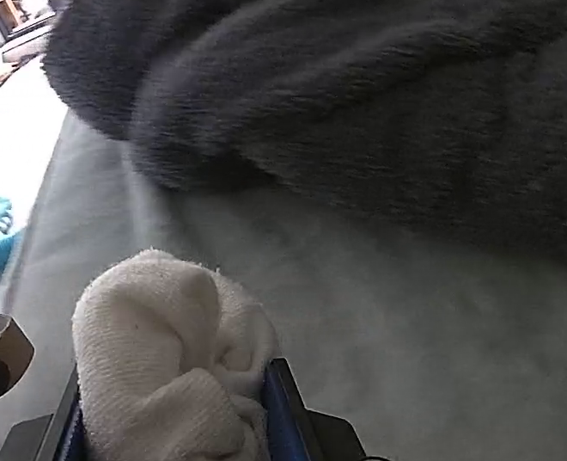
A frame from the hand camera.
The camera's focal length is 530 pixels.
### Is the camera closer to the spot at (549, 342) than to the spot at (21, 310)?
yes

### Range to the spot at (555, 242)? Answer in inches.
About 8.3 in.

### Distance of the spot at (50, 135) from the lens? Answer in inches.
About 56.0 in.

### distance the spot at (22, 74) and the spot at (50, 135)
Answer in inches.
They're about 27.1 in apart.

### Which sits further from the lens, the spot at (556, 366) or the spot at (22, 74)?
The more distant is the spot at (22, 74).

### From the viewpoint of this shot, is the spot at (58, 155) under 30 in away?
yes

